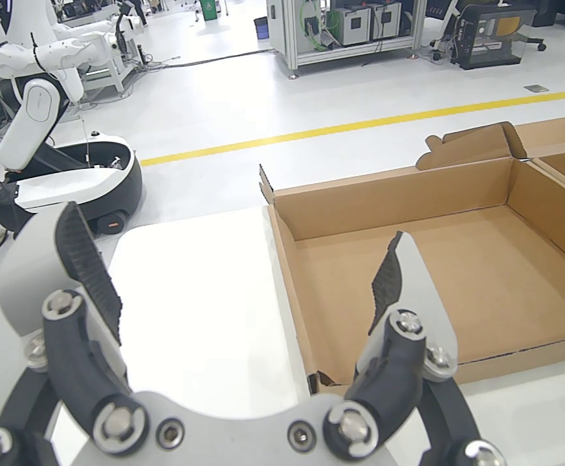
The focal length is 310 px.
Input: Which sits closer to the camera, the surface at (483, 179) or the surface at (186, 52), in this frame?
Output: The surface at (483, 179)
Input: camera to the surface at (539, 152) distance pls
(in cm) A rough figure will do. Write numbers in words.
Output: Forty-two centimetres
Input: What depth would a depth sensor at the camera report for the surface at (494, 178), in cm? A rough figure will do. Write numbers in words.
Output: Forty-three centimetres
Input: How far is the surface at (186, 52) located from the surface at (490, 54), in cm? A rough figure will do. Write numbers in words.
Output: Three hundred forty-two centimetres
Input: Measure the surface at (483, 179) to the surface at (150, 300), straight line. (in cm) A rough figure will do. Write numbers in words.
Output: Forty-five centimetres
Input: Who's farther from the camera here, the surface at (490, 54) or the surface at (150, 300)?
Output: The surface at (490, 54)
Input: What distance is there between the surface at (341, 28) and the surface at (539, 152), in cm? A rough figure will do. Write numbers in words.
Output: Two hundred eighty-seven centimetres
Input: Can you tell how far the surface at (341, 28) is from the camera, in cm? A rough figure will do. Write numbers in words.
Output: Two hundred seventy-two centimetres
